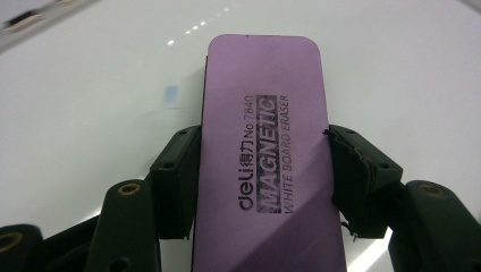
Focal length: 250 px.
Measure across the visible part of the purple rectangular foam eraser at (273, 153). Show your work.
Real size ≈ 4.4 cm
Opposite edges: (201, 153), (329, 153)
Size in pixels = 329 − 201 = 128 px
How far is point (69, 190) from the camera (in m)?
0.12
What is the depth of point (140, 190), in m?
0.06
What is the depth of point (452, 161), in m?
0.12
